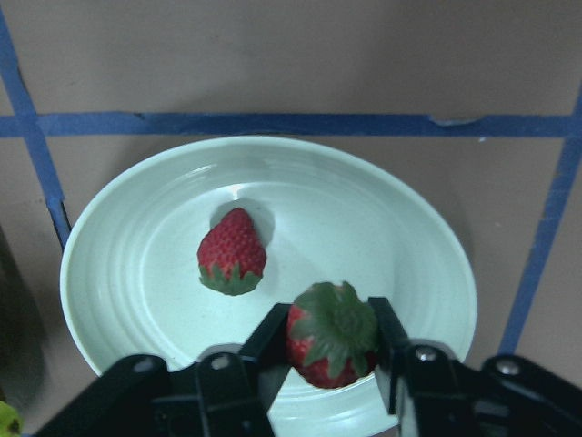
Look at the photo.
[request] Which has more distance from the camera: pixel column 367, row 25 or pixel column 527, row 398?
[reply] Pixel column 367, row 25
[request] Now find how far pixel column 192, row 374 is from pixel column 81, row 34.
[reply] 14 centimeters
[request] Determine whether pixel column 192, row 374 is positioned farther from the camera than pixel column 2, row 224.
[reply] No
[request] When you look at this photo, can you tell me which of the two, pixel column 81, row 34 or pixel column 274, row 314, is positioned farther away from the camera that took it?
[reply] Pixel column 81, row 34
[request] Could you estimate how far pixel column 566, row 121 is from the camera?
[reply] 18 centimeters
